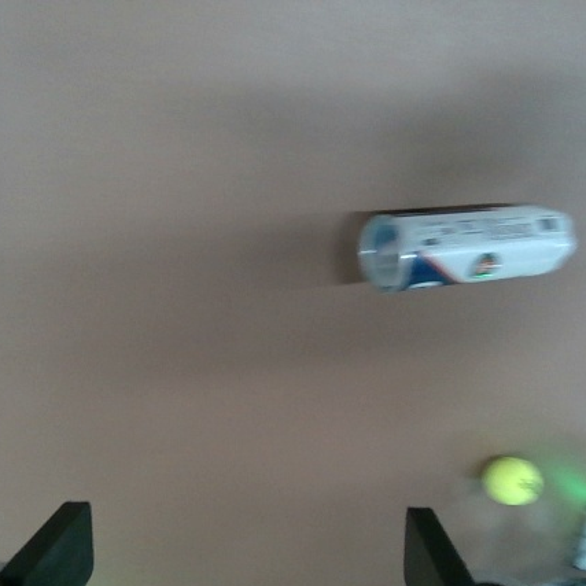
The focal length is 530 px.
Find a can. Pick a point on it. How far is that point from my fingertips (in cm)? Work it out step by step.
Where the fingertips would meet: pixel (249, 536), depth ~ 16.4 cm
Can: pixel (432, 247), depth ~ 49.2 cm
Forward = object depth - fingertip depth = 49.2 - 16.4 = 32.8 cm
Right of the fingertips ~ 14.9 cm
Down from the fingertips ~ -14.3 cm
Total distance = sqrt(forward**2 + right**2 + down**2) = sqrt(32.8**2 + 14.9**2 + (-14.3)**2) = 38.8 cm
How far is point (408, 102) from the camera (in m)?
0.495
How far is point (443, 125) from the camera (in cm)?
51.9
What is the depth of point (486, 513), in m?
0.837
